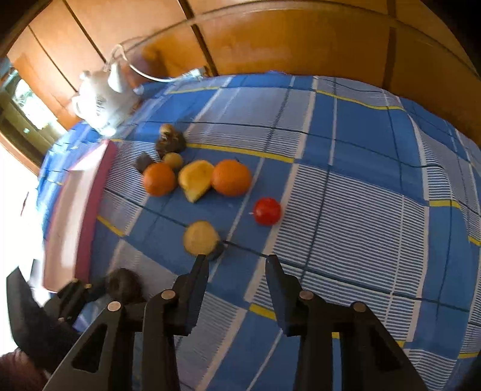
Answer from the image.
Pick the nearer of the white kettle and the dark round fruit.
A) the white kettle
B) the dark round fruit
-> B)
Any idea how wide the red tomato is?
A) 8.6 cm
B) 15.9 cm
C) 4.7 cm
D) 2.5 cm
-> D)
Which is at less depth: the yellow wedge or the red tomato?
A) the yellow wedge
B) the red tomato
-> B)
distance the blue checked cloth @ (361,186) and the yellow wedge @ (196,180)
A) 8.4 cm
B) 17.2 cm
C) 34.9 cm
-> B)
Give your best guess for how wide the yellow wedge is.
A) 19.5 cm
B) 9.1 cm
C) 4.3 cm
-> C)
